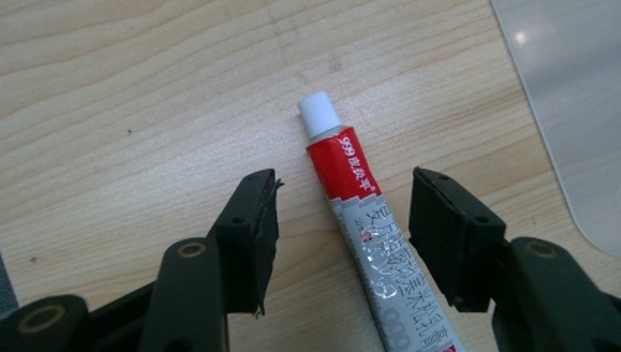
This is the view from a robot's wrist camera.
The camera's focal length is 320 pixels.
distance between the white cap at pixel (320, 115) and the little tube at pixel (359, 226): 4.7 cm.
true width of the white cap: 1.4 cm.
